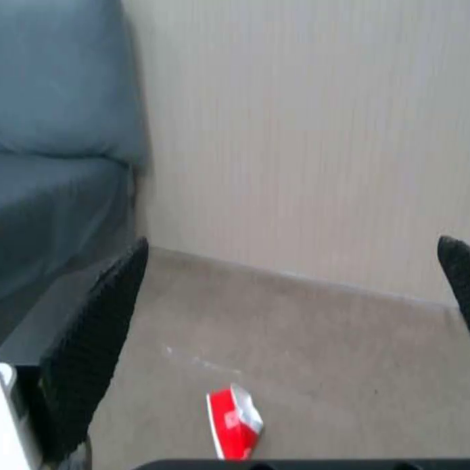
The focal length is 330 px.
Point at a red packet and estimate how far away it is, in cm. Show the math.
Pixel: (235, 418)
Endpoints: (211, 427), (260, 417)
Size in pixels = √((260 − 211)² + (427 − 417)²) = 50 px
Physical size ≈ 10.1 cm
Distance from the camera = focal length × physical size / size in pixels = 330 × 10.1 / 50 = 66.7 cm
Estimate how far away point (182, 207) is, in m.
1.252
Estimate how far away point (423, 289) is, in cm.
108.8
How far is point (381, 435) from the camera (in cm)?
69.9
